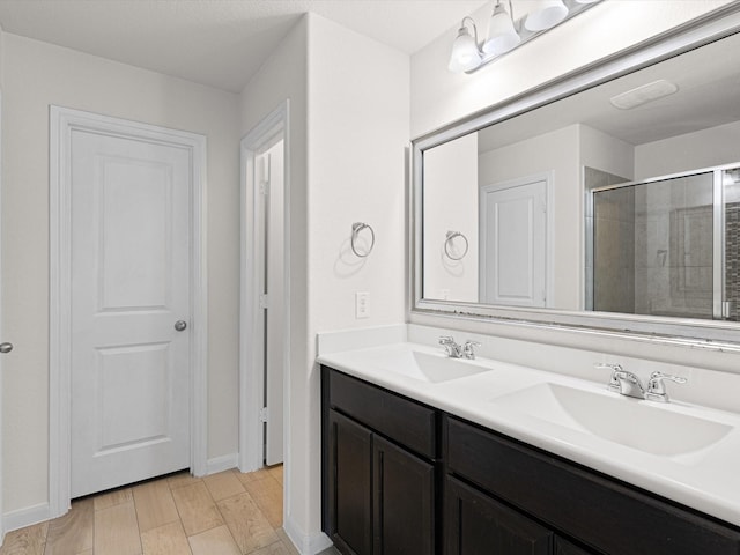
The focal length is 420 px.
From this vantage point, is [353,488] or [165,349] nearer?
[353,488]

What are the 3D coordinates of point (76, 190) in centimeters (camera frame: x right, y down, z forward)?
(-154, -46, 220)

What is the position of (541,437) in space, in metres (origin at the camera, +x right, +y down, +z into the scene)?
(0.38, 0.36, 0.93)

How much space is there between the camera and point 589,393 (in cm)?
124

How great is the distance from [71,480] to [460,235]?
2.36 meters

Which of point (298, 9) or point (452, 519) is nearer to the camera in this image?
point (452, 519)

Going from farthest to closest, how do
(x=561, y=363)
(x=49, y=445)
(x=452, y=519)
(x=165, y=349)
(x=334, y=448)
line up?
(x=165, y=349) → (x=49, y=445) → (x=334, y=448) → (x=561, y=363) → (x=452, y=519)

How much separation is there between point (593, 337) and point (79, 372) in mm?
2458

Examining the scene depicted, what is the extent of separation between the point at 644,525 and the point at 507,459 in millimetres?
304

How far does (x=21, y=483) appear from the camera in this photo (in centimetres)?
202

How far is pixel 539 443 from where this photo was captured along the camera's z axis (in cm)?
93

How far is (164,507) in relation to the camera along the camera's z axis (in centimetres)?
218

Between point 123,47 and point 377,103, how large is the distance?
1.32 meters

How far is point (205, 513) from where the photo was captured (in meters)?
2.12

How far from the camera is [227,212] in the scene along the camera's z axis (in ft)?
8.54

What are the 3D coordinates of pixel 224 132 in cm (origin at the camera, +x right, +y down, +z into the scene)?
(-90, -90, 260)

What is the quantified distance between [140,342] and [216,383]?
19.6 inches

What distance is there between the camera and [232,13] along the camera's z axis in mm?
1817

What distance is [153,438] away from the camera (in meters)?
2.43

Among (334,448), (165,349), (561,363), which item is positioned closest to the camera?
(561,363)

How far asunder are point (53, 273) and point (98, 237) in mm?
283

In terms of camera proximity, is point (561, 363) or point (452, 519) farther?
point (561, 363)

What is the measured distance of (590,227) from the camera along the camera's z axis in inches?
56.0
